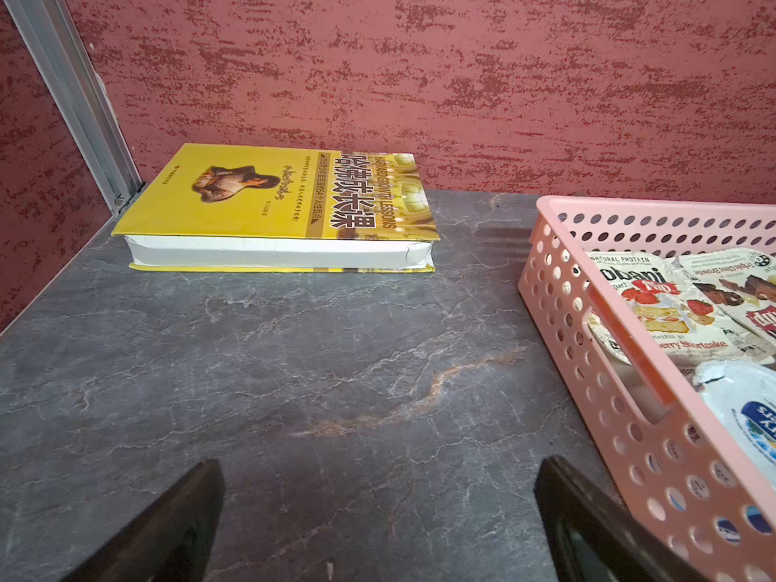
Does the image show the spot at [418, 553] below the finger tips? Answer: Yes.
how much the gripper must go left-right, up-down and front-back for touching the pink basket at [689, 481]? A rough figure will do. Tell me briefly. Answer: Head 0.13 m right, 0.05 m down and 0.03 m forward.
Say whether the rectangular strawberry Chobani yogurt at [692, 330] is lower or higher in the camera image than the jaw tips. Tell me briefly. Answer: In the camera image, the rectangular strawberry Chobani yogurt at [692, 330] appears higher than the jaw tips.
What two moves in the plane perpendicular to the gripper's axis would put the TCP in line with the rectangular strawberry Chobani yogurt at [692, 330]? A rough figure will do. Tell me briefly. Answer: You'd move 0.21 m right and 0.03 m down.
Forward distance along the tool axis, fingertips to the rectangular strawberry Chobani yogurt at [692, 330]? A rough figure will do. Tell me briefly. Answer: 0.12 m in the pointing direction.
